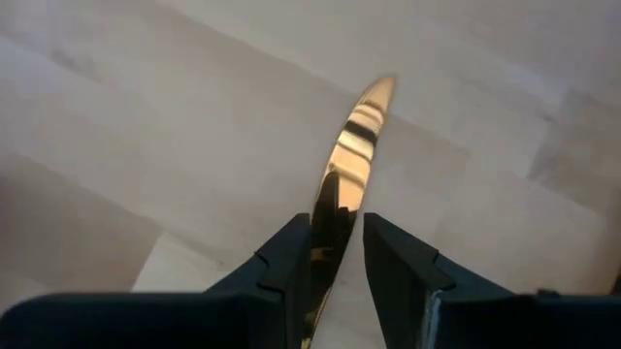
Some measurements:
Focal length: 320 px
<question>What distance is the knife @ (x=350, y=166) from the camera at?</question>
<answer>14.6 centimeters.</answer>
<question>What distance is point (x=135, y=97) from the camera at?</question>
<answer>15.2 centimeters.</answer>
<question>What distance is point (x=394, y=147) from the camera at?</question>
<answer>14.6 centimeters.</answer>
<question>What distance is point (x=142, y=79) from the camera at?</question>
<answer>15.3 centimeters.</answer>
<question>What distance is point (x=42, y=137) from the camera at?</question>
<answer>15.2 centimeters.</answer>
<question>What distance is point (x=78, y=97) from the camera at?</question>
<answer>15.3 centimeters.</answer>
